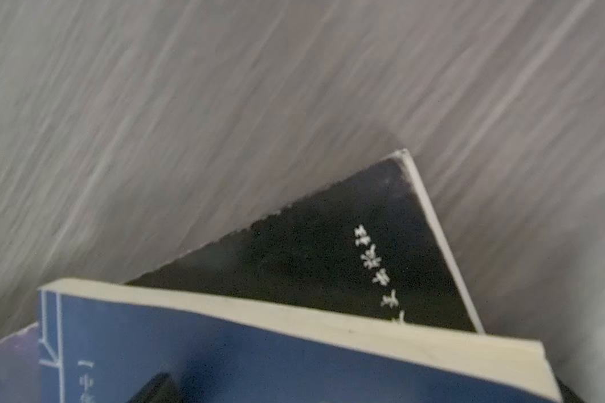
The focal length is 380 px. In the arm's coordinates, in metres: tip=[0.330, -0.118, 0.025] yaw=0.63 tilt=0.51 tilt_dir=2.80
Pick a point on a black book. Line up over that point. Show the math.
Black book: at (335, 259)
Spot straight below the gripper: (351, 386)
Gap right in the image ~ -0.007 m
Gap up in the image ~ 0.028 m
Image right, in the arm's axes = (cos(yaw), sin(yaw)) = (cos(0.63), sin(0.63)) = (0.808, 0.589)
Image up, in the arm's axes = (-sin(yaw), cos(yaw)) = (-0.589, 0.808)
Move = gap right * image right + gap up * image up = -0.007 * (0.808, 0.589) + 0.028 * (-0.589, 0.808) = (-0.022, 0.019) m
New position = tip + move = (0.330, -0.118) + (-0.022, 0.019) = (0.308, -0.099) m
Distance to move = sqrt((-0.022)**2 + 0.019**2) = 0.029 m
Lined up to begin with (within 0.02 m)? 0.029 >= 0.02, so no
